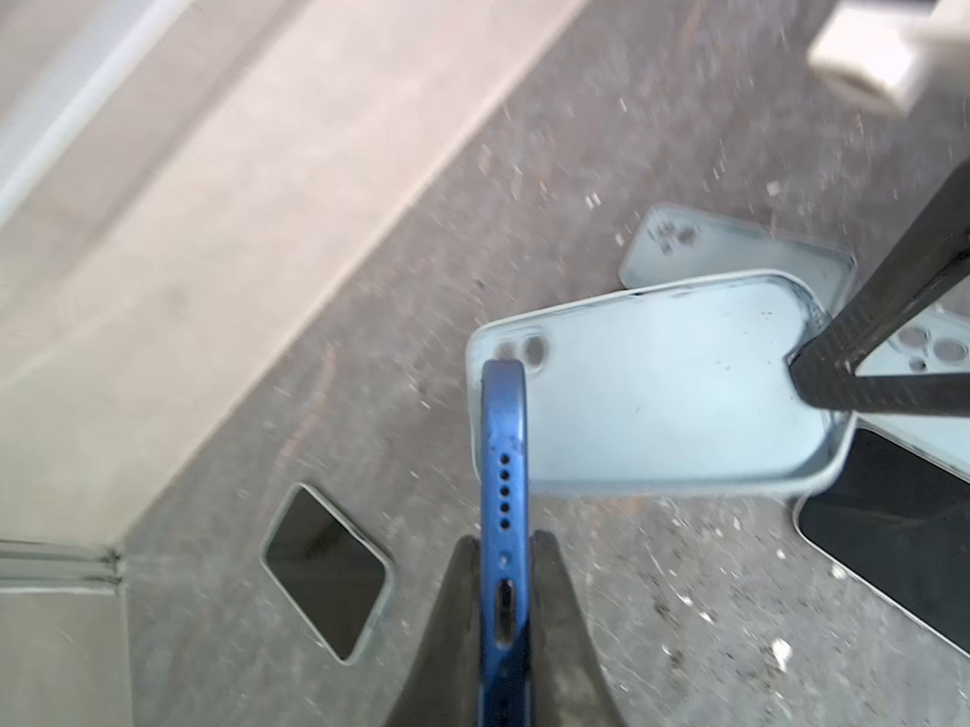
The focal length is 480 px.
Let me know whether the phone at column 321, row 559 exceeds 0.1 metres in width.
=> No.
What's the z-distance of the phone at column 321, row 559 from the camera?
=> 0.42 metres.
